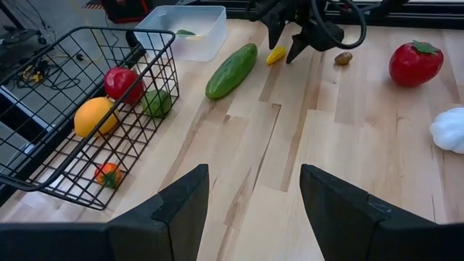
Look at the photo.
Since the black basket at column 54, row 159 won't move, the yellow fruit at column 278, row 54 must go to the left in the image to meet it.
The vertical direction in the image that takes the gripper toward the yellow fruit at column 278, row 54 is up.
